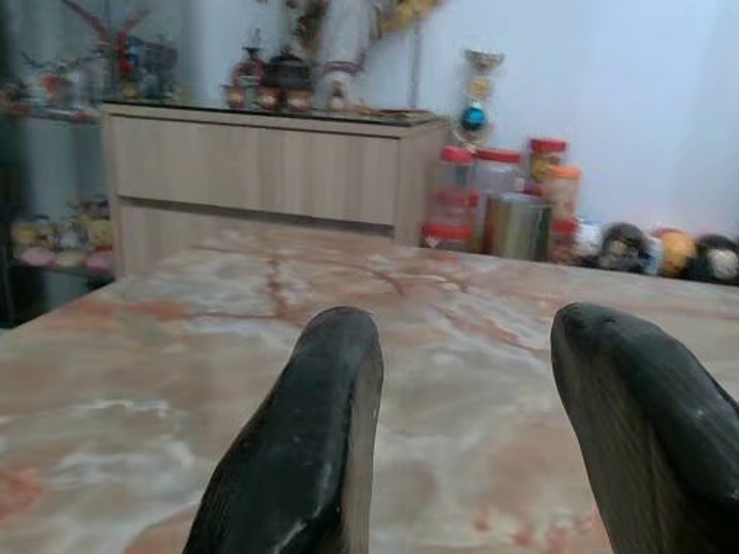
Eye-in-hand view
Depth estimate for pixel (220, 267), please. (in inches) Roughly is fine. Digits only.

29

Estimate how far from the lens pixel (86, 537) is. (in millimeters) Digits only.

306

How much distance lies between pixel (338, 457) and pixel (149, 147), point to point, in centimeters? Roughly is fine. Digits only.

114

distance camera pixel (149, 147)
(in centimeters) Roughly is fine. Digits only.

109

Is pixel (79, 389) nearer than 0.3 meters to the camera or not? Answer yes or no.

No

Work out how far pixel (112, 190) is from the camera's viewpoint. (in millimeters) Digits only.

1141

